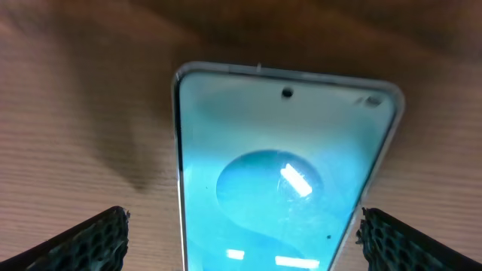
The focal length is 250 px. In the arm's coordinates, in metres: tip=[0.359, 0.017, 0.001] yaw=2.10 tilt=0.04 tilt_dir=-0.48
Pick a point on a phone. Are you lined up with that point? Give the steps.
Phone: pixel (282, 181)
Going straight down, the gripper lands at: (241, 207)
Error right in the image ≈ 0.016 m
Error up in the image ≈ 0.015 m
Image right, in the arm's axes = (cos(yaw), sin(yaw)) = (cos(2.10), sin(2.10)) = (-0.505, 0.863)
Image up, in the arm's axes = (-sin(yaw), cos(yaw)) = (-0.863, -0.505)
Move = error right * image right + error up * image up = 0.016 * (-0.505, 0.863) + 0.015 * (-0.863, -0.505) = (-0.021, 0.006) m
Target = tip + move = (0.359, 0.017) + (-0.021, 0.006) = (0.338, 0.023) m
Distance to move = sqrt((-0.021)^2 + 0.006^2) = 0.022 m
Lined up (within 0.02 m)? 0.022 >= 0.02, so no
